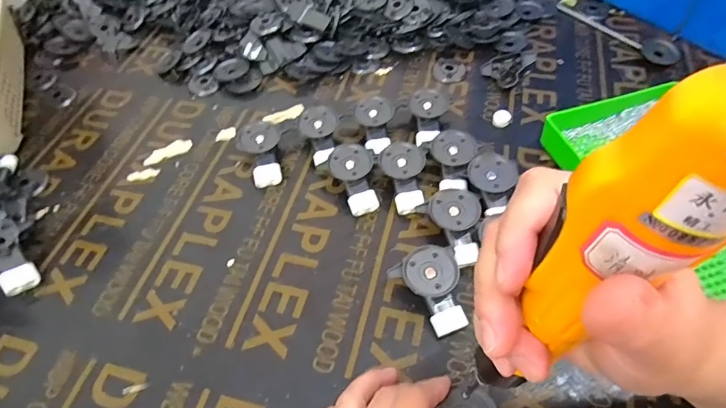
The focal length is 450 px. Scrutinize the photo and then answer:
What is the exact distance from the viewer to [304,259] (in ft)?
1.315

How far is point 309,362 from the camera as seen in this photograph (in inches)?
13.59

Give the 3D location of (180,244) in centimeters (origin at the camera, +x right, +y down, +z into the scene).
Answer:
(-16.9, 3.7, 41.7)

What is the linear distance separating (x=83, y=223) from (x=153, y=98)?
0.183 metres

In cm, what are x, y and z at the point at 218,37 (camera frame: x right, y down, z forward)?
(-18.4, -21.3, 57.6)

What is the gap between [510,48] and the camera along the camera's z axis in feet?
1.824

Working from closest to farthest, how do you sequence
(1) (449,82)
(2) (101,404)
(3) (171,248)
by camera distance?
1. (2) (101,404)
2. (3) (171,248)
3. (1) (449,82)

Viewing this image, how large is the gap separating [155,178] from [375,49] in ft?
0.994

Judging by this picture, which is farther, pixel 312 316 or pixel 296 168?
pixel 296 168

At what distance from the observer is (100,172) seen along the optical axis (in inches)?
18.80

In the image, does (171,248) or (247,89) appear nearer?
(171,248)

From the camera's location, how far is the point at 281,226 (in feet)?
1.389

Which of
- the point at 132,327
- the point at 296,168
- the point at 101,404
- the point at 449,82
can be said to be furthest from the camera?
the point at 449,82

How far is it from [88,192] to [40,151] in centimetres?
9.7

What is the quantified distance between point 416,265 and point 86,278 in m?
0.293

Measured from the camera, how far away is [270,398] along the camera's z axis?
329 mm

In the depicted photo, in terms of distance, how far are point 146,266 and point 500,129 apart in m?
0.377

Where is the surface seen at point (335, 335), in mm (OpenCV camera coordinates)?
(-21, 104, 356)

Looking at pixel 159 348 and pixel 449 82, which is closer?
pixel 159 348

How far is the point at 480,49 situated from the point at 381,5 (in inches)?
5.56

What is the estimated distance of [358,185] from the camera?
42.8cm

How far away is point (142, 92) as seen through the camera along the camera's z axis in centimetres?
55.6

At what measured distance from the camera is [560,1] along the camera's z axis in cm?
61.7
